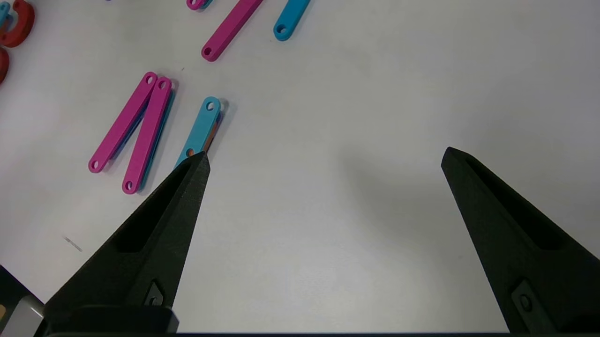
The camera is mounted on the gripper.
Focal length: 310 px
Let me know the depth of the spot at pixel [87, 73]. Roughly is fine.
Roughly 38 cm
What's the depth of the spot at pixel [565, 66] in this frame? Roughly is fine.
Roughly 23 cm
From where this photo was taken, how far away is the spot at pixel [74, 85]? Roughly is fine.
Roughly 38 cm
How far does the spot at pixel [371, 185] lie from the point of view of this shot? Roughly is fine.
Roughly 25 cm
